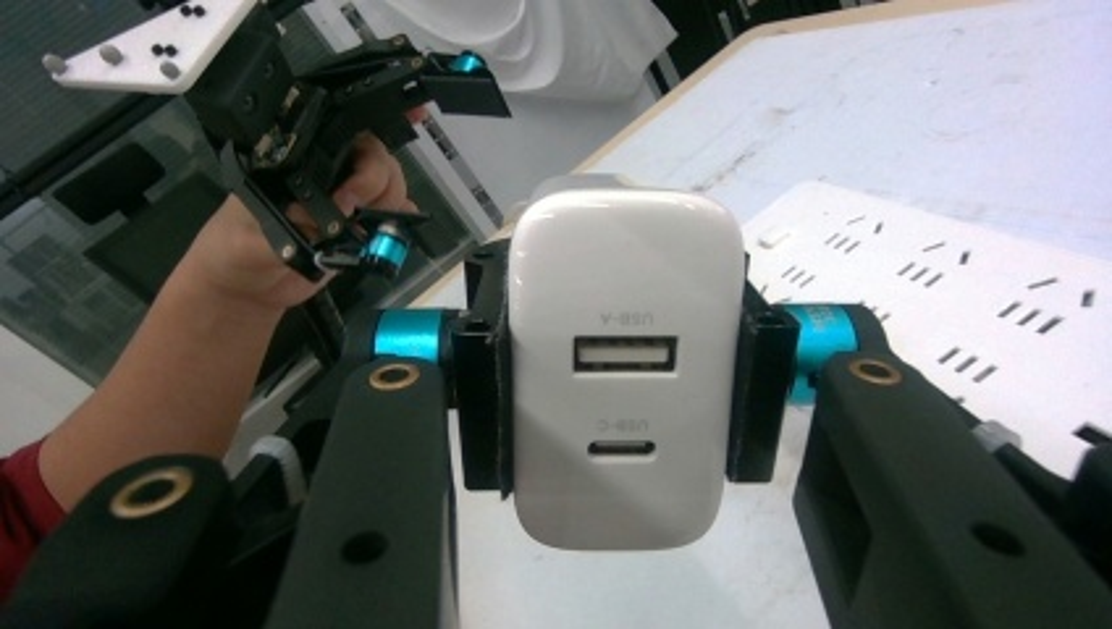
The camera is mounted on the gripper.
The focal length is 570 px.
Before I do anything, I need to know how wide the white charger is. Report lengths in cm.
3.5 cm.
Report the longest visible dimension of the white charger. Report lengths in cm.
6.0 cm.
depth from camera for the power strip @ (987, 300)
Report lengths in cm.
19.3 cm.
